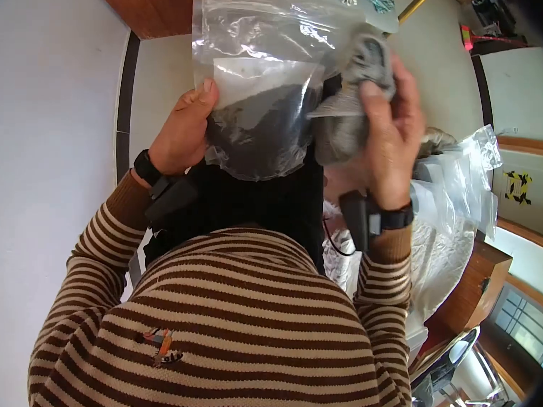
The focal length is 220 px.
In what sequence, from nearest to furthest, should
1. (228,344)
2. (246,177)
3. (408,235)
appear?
(228,344) → (408,235) → (246,177)

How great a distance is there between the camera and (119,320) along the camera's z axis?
0.14 metres

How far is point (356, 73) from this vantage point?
167 millimetres

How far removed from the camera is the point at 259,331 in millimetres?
171

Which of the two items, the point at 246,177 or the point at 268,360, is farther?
the point at 246,177

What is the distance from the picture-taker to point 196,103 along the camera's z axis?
0.22m

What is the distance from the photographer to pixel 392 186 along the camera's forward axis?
20.9cm

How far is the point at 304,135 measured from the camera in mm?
285

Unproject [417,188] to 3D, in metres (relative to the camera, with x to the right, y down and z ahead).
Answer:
(0.400, -0.042, 0.504)

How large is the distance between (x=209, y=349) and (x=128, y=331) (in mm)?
70

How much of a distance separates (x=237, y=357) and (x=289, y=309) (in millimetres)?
70

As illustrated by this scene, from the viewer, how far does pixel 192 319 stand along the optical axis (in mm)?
155

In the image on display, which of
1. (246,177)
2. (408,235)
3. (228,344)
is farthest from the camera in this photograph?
(246,177)

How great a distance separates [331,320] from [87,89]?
3.251ft

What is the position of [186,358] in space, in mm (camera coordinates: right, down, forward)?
(-59, 115, 124)

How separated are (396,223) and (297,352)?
6.88 inches

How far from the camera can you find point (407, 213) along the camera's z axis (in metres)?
0.22

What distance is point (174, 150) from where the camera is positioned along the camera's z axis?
0.23m

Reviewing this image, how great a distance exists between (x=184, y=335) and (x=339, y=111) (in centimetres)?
24.3

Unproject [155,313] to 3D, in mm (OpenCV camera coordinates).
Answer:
(-96, 94, 150)

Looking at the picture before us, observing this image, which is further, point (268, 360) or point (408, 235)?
point (408, 235)

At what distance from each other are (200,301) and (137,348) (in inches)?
2.80
